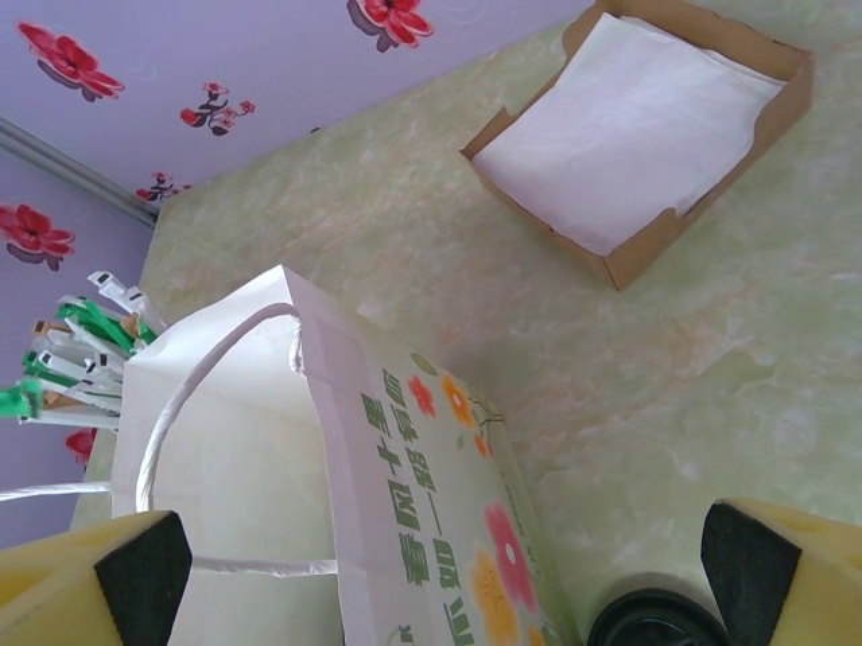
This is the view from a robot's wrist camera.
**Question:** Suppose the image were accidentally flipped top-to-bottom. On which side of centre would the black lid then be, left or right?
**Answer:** right

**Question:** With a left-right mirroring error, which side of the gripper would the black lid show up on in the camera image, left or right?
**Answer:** left

